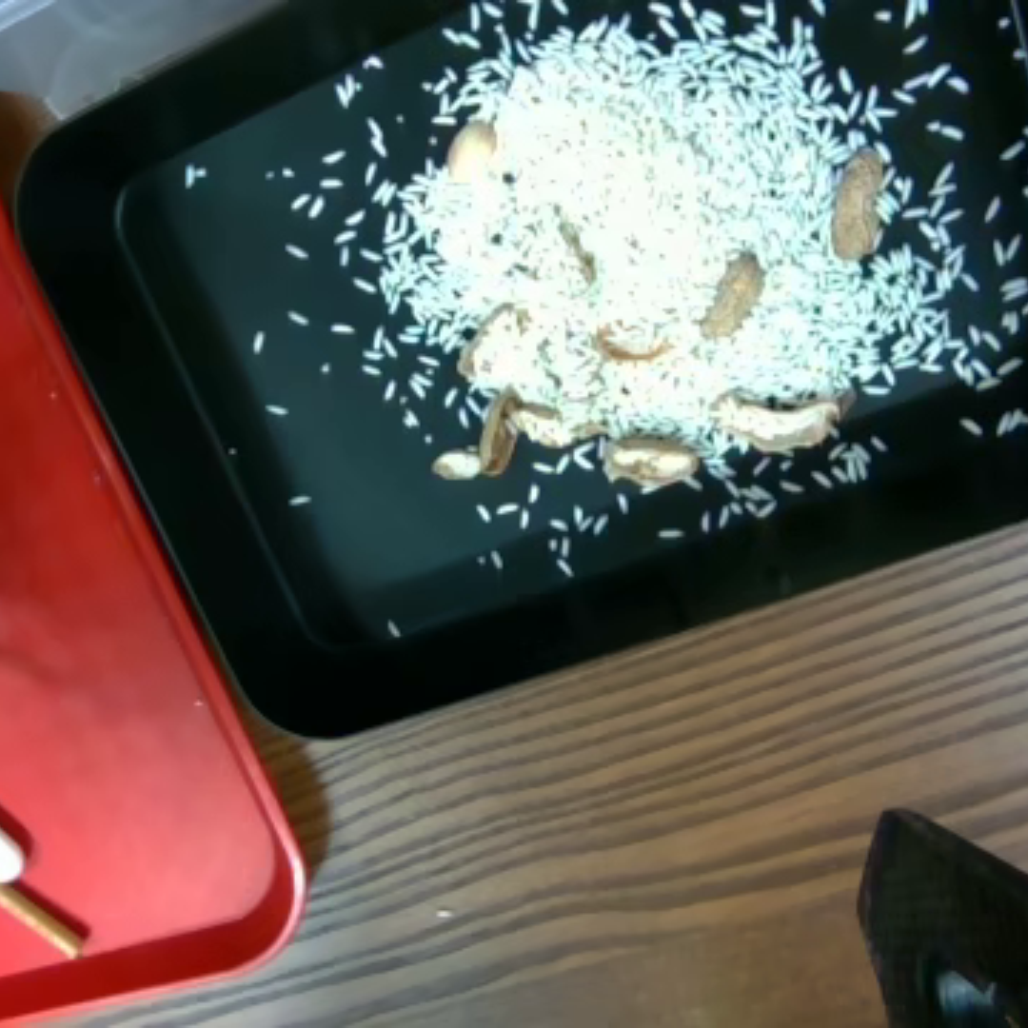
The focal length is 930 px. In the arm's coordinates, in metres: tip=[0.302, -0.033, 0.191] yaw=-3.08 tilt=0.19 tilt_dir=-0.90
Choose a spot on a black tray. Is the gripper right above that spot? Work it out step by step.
Black tray: at (364, 623)
Spot straight below the gripper: (492, 459)
Gap right in the picture ≈ -0.041 m
Gap up in the picture ≈ -0.059 m
Picture right, in the arm's axes = (cos(yaw), sin(yaw)) = (cos(-3.08), sin(-3.08)) = (-0.998, -0.062)
Picture up, in the arm's axes = (-sin(yaw), cos(yaw)) = (0.062, -0.998)
Move = gap right * picture right + gap up * picture up = -0.041 * (-0.998, -0.062) + (-0.059) * (0.062, -0.998) = (0.037, 0.061) m
Goal = tip + move = (0.302, -0.033) + (0.037, 0.061) = (0.339, 0.028) m
Length of the move = sqrt(0.037^2 + 0.061^2) = 0.071 m
Lined up (within 0.02 m)? 0.071 >= 0.02, so no
